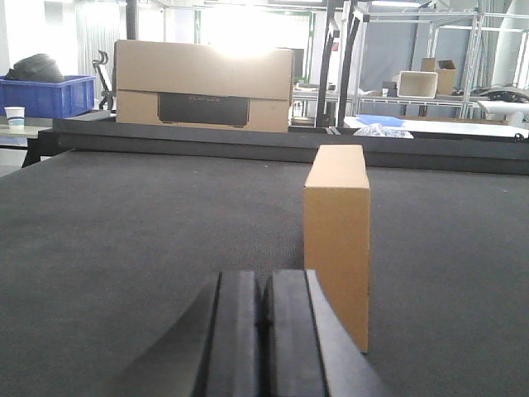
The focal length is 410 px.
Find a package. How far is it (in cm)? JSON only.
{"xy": [336, 232], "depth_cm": 33.6}
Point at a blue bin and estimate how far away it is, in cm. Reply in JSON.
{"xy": [50, 93], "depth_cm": 171.7}
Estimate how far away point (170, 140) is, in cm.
111.3
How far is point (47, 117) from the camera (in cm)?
174.4
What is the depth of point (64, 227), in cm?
61.1
